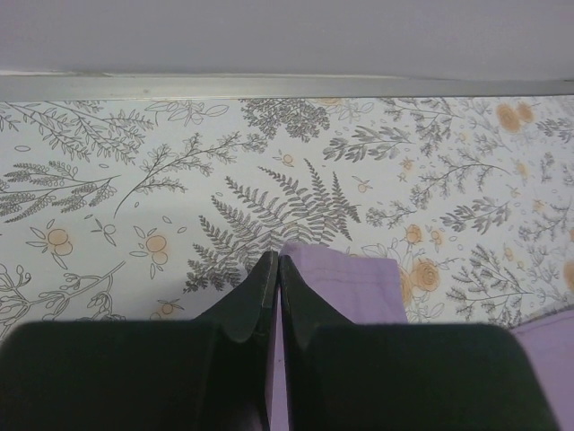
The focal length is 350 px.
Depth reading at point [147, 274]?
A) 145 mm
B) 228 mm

B) 228 mm

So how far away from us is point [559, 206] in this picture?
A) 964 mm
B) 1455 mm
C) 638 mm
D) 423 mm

D) 423 mm

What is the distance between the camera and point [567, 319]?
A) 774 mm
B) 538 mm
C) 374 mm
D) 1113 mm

C) 374 mm

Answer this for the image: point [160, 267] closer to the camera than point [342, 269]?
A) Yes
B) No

A) Yes

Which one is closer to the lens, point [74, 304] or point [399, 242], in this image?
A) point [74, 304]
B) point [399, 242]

A) point [74, 304]

